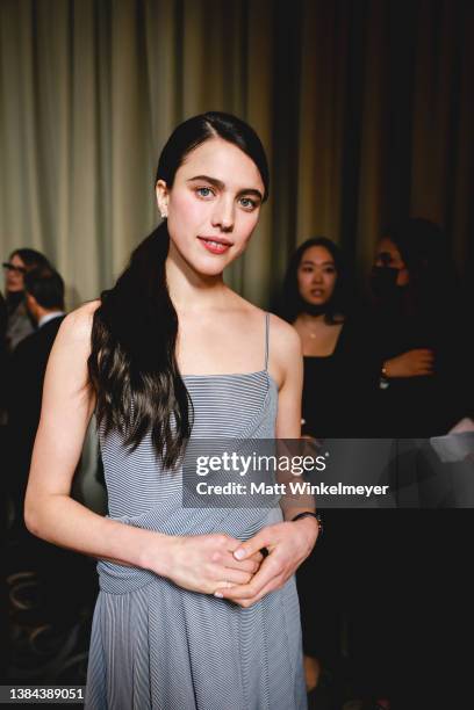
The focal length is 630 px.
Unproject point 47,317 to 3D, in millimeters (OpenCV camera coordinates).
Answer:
(-811, -161, 2697)

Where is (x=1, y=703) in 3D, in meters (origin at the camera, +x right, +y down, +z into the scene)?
(-0.63, 0.93, 1.68)

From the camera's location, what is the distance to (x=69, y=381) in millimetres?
867

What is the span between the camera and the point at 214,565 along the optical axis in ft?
2.68

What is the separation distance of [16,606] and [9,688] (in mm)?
777

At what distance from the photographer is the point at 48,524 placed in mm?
859

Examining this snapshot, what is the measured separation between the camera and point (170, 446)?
906mm

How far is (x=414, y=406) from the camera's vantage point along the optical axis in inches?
77.2

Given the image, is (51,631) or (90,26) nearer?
(51,631)

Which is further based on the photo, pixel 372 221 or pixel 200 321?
pixel 372 221

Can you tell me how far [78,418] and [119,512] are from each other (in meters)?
0.16

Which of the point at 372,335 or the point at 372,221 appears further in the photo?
the point at 372,221

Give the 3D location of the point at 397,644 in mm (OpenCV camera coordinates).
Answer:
(469, 846, 1843)

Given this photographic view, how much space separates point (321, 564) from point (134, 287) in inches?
55.2

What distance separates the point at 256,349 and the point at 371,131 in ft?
7.90

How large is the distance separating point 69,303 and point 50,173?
713 mm

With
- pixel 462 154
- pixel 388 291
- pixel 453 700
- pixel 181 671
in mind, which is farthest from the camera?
pixel 462 154

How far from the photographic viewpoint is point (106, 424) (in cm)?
92

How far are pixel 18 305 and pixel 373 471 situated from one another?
2.29 m

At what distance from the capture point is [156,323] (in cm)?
96

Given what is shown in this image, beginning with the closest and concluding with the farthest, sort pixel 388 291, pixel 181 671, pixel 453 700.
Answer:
pixel 181 671 < pixel 453 700 < pixel 388 291

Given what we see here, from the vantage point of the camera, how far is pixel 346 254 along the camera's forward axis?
3.27m

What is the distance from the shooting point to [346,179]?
3262mm
